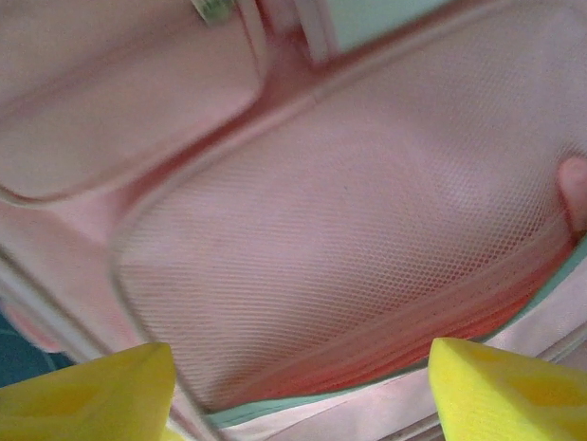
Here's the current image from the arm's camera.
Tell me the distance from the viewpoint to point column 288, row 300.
15.3 centimetres.

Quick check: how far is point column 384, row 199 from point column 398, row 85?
4.4 centimetres.

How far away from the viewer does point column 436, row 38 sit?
13.7 centimetres.

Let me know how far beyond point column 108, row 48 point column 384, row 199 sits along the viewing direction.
3.4 centimetres.

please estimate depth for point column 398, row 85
14.0 centimetres.

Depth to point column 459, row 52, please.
14.2 centimetres.

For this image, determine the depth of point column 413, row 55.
13.8 centimetres.

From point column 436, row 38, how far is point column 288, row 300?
11.7 centimetres.

